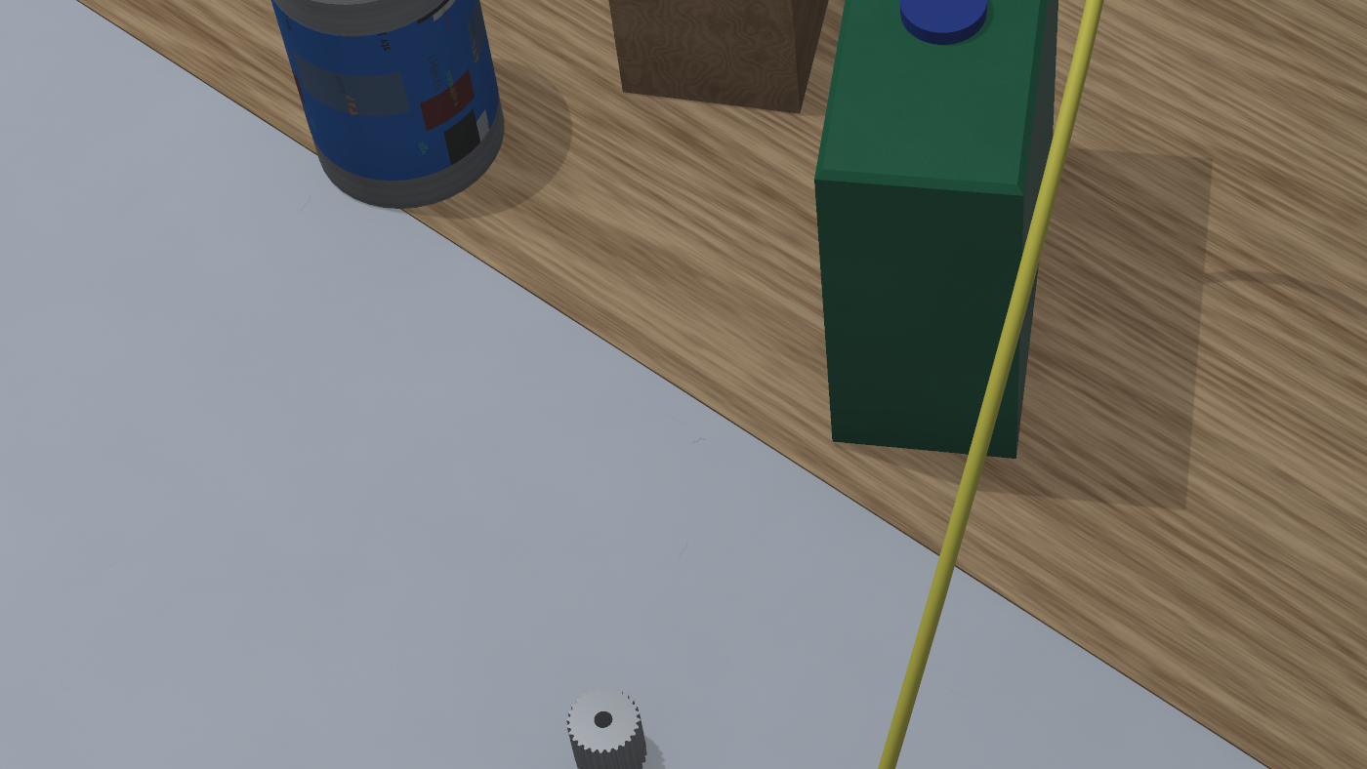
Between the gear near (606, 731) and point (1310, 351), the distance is 24.8 cm.
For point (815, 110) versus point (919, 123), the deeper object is point (815, 110).
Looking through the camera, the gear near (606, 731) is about 79.9 cm away.
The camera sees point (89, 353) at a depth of 91.2 cm.
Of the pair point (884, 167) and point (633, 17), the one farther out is point (633, 17).
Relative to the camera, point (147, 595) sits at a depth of 86.0 cm.
